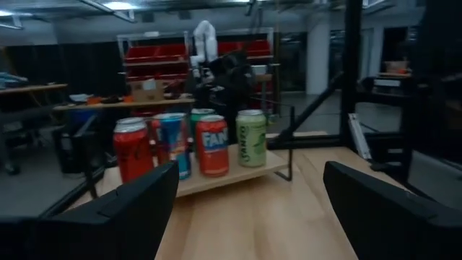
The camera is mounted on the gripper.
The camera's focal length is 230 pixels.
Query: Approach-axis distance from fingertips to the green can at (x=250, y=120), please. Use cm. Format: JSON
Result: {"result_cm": 39.2}
